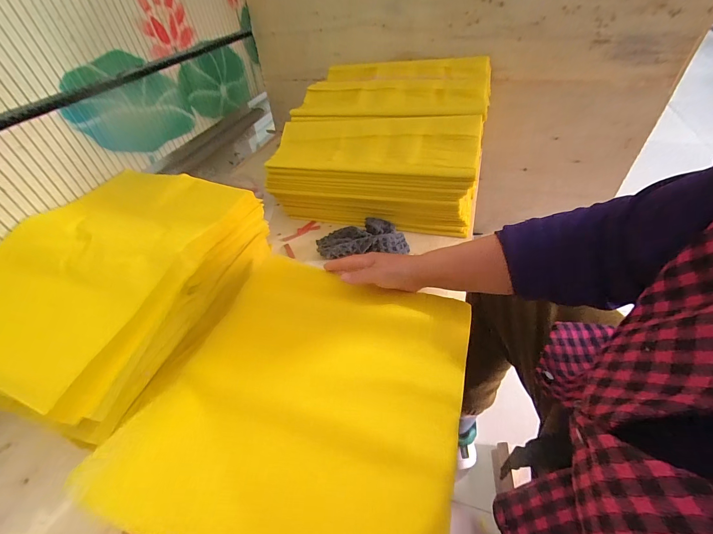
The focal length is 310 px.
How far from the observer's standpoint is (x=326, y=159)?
1.817ft

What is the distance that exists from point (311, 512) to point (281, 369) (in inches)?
5.83

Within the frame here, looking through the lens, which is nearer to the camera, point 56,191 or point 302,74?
point 56,191

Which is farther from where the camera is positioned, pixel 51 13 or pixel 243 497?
pixel 51 13

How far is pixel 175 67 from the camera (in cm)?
65.1

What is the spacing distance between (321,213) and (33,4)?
0.498 meters

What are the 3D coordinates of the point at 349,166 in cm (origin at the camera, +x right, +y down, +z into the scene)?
(-1.2, -16.9, 53.1)

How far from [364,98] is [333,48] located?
33.3 centimetres

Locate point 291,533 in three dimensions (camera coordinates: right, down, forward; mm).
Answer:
(-58, 236, 278)

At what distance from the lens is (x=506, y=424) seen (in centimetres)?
71.6

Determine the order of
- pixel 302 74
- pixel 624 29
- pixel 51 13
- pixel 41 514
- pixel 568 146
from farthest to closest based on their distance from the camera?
pixel 302 74
pixel 568 146
pixel 624 29
pixel 51 13
pixel 41 514

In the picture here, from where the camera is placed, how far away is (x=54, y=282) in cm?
37.7

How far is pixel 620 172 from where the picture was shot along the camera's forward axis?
0.818 m

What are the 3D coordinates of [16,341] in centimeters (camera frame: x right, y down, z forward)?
(-35.0, 7.7, 32.3)

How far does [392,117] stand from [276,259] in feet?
1.078

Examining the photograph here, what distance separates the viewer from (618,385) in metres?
0.225

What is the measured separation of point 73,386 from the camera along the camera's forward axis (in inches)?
11.73

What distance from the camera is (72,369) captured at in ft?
0.998

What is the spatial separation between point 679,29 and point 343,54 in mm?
726

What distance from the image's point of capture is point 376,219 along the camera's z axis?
1.954 feet

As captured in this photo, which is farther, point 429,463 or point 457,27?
point 457,27

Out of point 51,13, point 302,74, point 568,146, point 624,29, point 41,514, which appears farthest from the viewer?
point 302,74

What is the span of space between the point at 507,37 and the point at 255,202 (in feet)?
2.271
